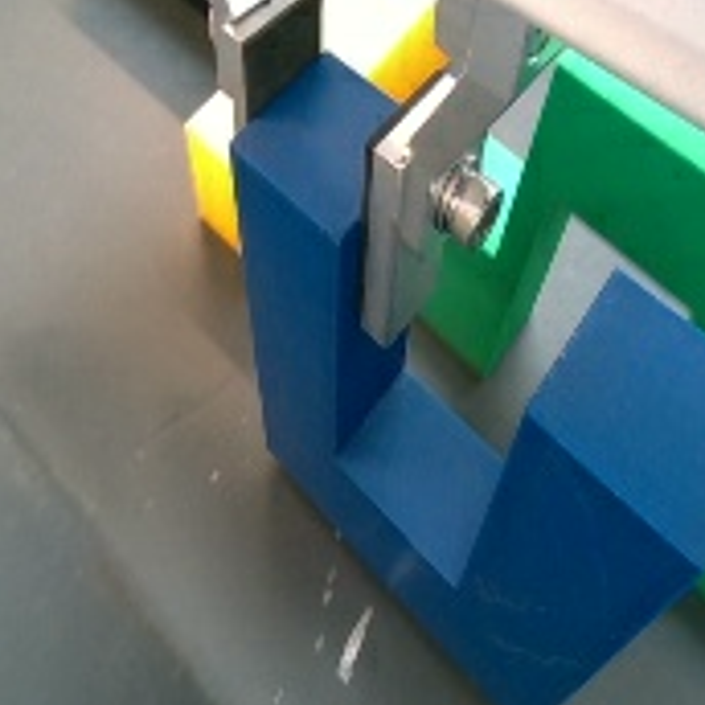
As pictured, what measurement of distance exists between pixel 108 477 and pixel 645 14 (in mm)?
191

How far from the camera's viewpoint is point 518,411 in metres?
0.23

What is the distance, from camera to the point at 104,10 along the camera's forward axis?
30.1 cm

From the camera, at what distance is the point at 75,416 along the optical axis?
0.22m

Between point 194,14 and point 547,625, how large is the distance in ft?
0.86

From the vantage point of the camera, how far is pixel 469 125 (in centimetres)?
10.9

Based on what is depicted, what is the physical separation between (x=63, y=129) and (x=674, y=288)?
0.781ft

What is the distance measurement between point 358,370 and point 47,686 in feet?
0.32

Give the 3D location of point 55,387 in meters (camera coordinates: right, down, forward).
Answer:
(-0.106, 0.009, 0.220)

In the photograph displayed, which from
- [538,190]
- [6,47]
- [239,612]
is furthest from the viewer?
[6,47]

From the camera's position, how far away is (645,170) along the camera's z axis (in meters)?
0.15

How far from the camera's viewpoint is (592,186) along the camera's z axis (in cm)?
16.2

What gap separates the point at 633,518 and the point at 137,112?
24.4 cm

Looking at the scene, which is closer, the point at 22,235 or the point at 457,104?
the point at 457,104

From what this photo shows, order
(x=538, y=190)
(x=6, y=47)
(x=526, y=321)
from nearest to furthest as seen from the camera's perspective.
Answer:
(x=538, y=190) < (x=526, y=321) < (x=6, y=47)

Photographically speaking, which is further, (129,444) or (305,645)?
(129,444)

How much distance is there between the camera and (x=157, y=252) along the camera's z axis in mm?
247

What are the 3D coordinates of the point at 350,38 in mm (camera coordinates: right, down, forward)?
(-1, -89, 246)

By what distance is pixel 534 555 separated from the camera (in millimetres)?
125

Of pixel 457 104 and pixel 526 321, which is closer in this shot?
pixel 457 104

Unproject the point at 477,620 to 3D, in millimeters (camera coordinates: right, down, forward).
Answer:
(31, 50, 160)

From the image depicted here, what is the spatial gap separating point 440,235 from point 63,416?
0.490 feet

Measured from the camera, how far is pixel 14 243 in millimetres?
244
